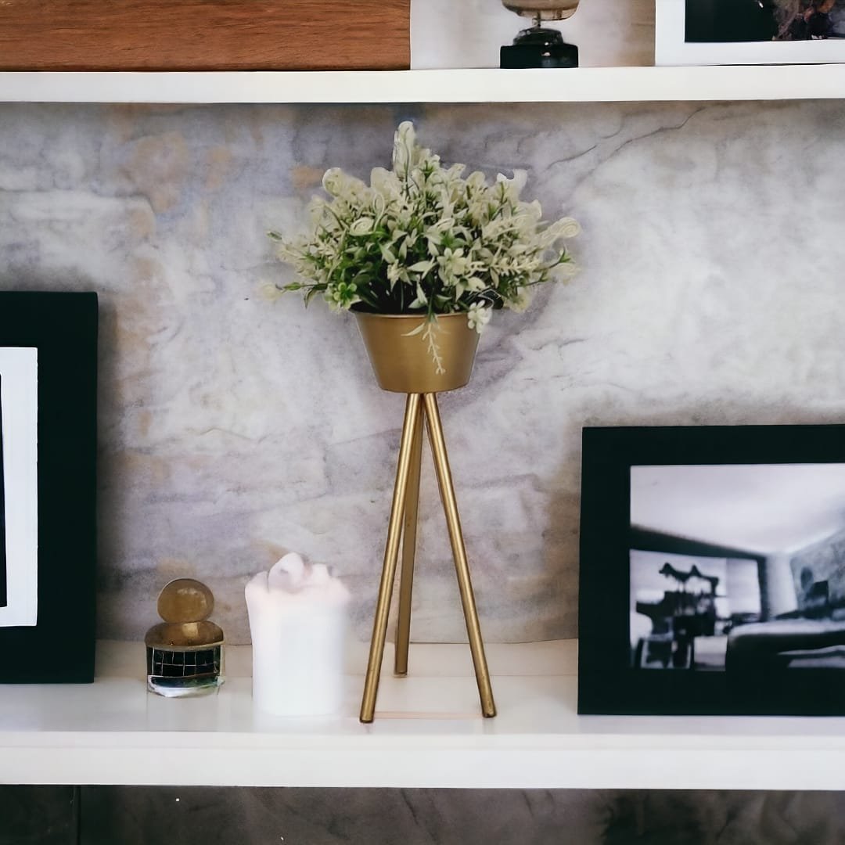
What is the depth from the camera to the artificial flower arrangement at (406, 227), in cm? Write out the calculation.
Edges: (272, 238), (578, 229)
Physical size across the line of sight ≈ 20.2 cm
Apparent size = √((578 - 272)² + (238 - 229)²) = 306 px
Focal length ≈ 2600 px
Depth = focal length · physical size / apparent size = 2600 · 20.2 / 306 = 171.6 cm
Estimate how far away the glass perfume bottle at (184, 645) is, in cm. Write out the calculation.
Edges: (183, 578), (183, 697)
Physical size across the line of sight ≈ 8.3 cm
Apparent size = 697 - 578 = 119 px
Depth = focal length · physical size / apparent size = 2600 · 8.3 / 119 = 181.3 cm
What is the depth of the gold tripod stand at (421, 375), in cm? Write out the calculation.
Edges: (365, 313), (370, 724)
Physical size across the line of sight ≈ 27.7 cm
Apparent size = √((370 - 365)² + (724 - 313)²) = 411 px
Depth = focal length · physical size / apparent size = 2600 · 27.7 / 411 = 175.2 cm
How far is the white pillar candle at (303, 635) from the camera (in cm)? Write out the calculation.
Edges: (295, 552), (295, 718)
Physical size across the line of sight ≈ 11.3 cm
Apparent size = 718 - 552 = 166 px
Depth = focal length · physical size / apparent size = 2600 · 11.3 / 166 = 177.0 cm
